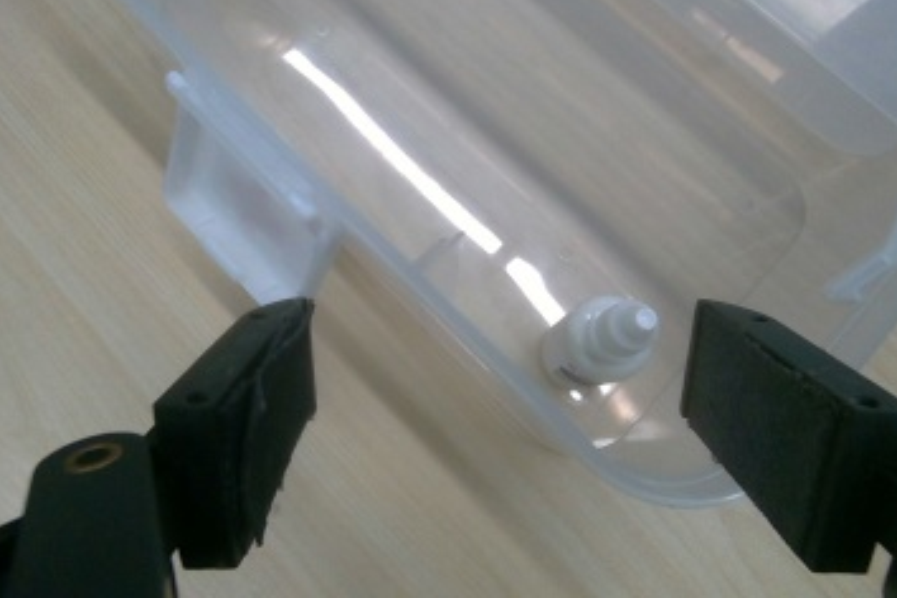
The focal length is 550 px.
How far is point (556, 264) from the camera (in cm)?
24.8
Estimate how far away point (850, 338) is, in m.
0.243
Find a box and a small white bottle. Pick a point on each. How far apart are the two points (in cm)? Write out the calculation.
Box: at (667, 148), depth ≈ 26.1 cm
Small white bottle: at (599, 340), depth ≈ 17.8 cm
Difference across the image ≈ 10.1 cm
Depth difference = 26.1 − 17.8 = 8.3 cm
Straight-line distance = √(difference across the image² + depth difference²) = √(10.1² + 8.3²) = 13.1 cm
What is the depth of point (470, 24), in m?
0.273
